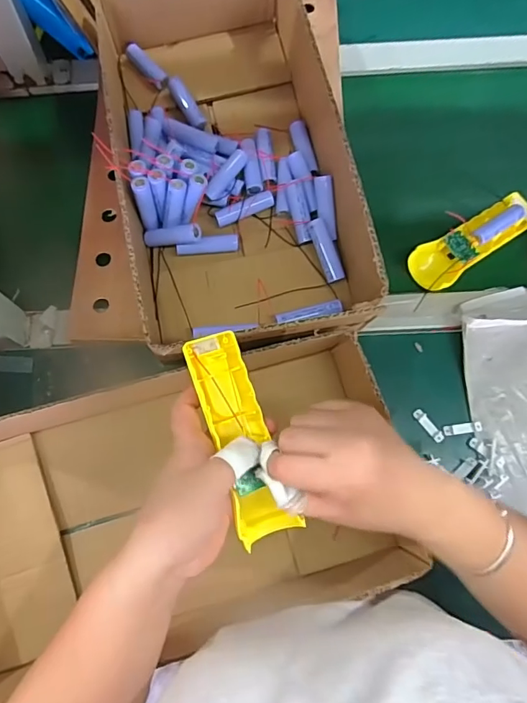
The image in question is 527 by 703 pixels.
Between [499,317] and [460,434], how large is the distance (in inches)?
5.49

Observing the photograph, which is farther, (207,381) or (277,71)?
(277,71)

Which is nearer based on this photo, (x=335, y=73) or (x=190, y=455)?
(x=190, y=455)

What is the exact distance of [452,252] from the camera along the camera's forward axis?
20.84 inches

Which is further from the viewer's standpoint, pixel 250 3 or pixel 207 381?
pixel 250 3

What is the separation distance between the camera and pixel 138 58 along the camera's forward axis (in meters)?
0.522

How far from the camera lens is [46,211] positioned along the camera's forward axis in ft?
2.215

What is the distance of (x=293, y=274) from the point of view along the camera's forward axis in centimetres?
49.2

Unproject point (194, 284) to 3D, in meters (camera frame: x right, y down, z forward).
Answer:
(-0.076, -0.071, 0.483)

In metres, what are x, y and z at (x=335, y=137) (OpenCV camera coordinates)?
(0.065, -0.204, 0.448)

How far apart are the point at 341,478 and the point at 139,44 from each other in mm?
543

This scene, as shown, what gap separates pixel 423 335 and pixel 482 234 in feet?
0.415

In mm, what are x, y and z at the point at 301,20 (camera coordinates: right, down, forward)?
(36, -339, 473)

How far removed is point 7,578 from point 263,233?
0.425m

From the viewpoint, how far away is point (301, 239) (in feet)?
1.616

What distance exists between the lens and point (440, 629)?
332 millimetres

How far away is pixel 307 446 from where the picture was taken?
312 mm

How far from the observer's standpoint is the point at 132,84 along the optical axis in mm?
525

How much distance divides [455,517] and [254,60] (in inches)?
20.41

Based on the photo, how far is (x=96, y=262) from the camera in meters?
0.490

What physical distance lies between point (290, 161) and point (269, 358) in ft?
0.736

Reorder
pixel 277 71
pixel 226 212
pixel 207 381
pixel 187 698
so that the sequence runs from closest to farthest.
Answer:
pixel 187 698
pixel 207 381
pixel 226 212
pixel 277 71

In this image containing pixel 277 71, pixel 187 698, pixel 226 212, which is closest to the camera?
pixel 187 698
